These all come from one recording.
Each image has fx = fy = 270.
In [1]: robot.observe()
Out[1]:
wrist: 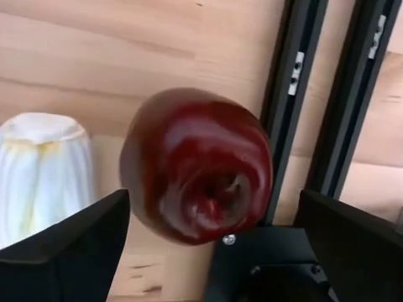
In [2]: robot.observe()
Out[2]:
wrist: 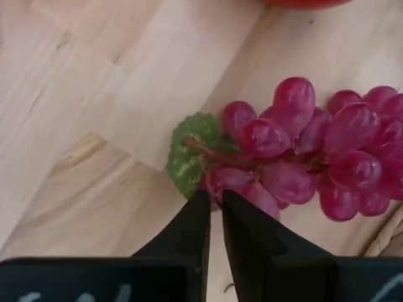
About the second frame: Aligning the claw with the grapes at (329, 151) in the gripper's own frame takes 5 cm right and 2 cm up.
